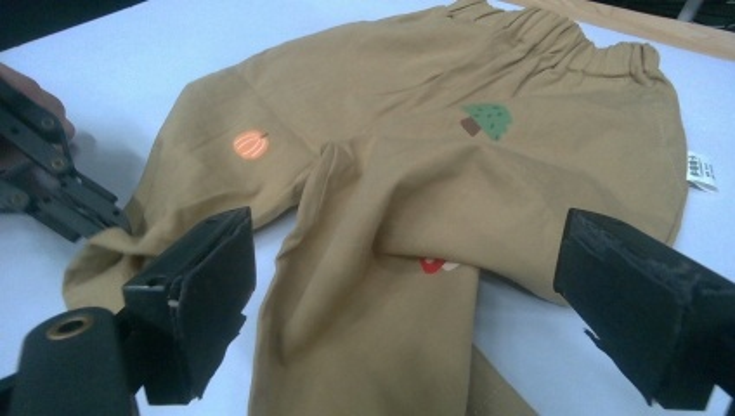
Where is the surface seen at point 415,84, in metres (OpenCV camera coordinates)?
(0.037, -0.094, 0.287)

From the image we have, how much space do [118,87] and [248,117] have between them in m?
0.146

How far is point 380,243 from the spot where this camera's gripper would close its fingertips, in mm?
72

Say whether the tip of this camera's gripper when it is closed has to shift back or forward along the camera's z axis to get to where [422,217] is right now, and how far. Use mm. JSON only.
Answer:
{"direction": "forward", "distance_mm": 70}

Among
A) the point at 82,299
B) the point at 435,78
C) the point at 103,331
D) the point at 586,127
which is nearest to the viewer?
the point at 103,331

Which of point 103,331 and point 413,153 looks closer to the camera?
point 103,331

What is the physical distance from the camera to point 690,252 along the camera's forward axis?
0.611 feet

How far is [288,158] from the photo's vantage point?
254 mm

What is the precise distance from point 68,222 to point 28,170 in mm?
35

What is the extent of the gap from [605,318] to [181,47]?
0.422 meters

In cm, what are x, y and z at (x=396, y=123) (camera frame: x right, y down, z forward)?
(1.9, -5.5, 24.8)

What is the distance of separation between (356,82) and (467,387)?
0.231 m

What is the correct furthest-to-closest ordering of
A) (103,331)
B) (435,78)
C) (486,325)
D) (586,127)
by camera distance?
(435,78) → (586,127) → (486,325) → (103,331)

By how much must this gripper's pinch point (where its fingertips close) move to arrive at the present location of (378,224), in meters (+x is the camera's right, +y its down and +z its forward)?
(-0.003, 0.001, 0.066)

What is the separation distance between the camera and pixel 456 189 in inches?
7.13

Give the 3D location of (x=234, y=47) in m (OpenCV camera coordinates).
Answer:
(-0.128, -0.155, 0.364)

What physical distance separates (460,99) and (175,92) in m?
0.238

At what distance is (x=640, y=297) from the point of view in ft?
0.223

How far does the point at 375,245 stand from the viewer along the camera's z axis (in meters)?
0.185

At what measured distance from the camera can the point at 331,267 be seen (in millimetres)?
175

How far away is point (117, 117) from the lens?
0.307 meters

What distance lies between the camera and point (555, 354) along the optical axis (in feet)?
0.528

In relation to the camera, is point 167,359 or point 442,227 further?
point 442,227

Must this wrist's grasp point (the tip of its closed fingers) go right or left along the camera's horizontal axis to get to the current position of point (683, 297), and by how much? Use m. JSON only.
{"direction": "right", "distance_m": 0.042}

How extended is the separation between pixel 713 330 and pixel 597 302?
20 mm

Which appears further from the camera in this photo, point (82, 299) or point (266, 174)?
point (266, 174)

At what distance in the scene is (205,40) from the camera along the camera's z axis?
0.380 metres
